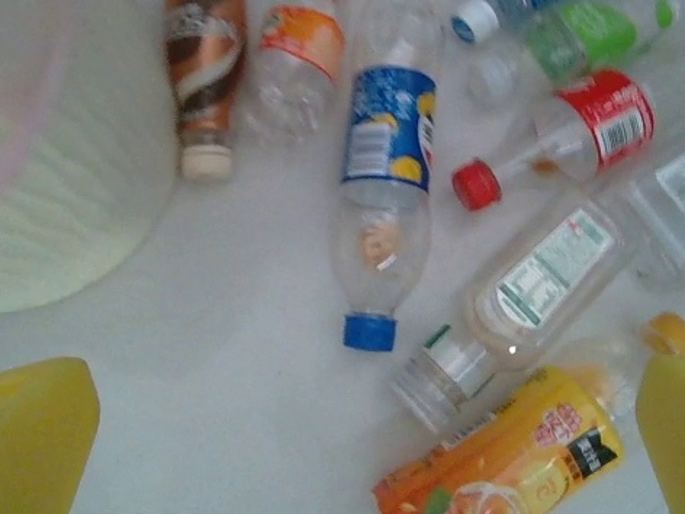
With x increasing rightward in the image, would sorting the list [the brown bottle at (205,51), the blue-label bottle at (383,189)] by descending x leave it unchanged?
no
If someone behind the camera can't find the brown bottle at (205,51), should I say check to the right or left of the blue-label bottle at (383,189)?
left
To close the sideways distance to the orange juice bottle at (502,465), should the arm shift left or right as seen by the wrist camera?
right
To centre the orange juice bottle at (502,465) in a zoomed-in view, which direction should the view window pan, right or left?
right
